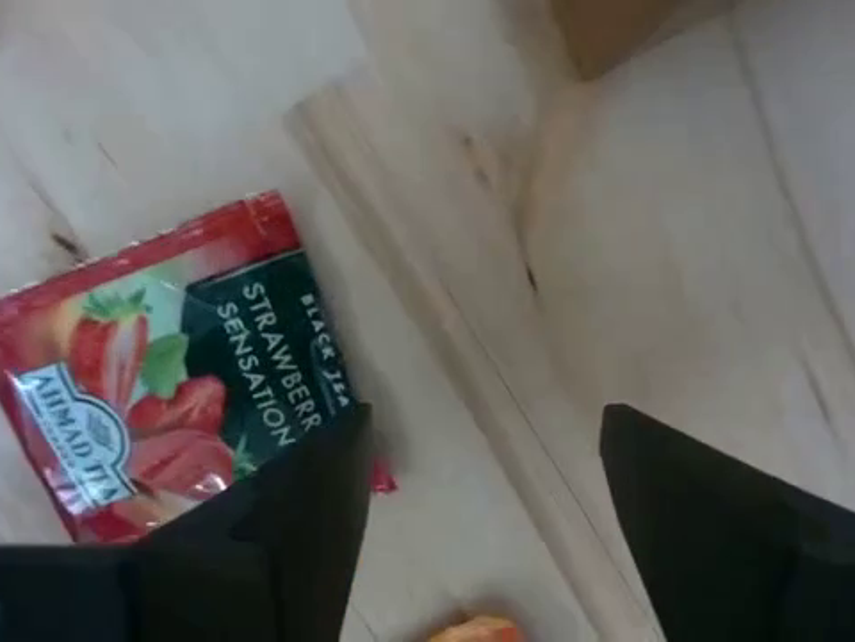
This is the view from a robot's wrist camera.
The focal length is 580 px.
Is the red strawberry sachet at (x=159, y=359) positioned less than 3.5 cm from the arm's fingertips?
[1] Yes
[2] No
[2] No
